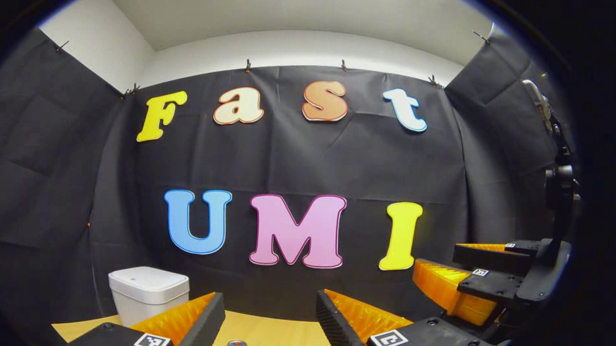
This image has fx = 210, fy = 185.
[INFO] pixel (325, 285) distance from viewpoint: 71.0 cm
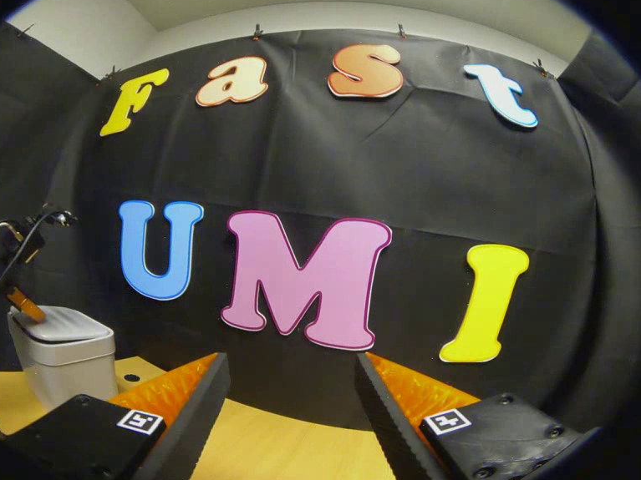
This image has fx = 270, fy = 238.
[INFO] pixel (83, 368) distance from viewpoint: 27.1 cm
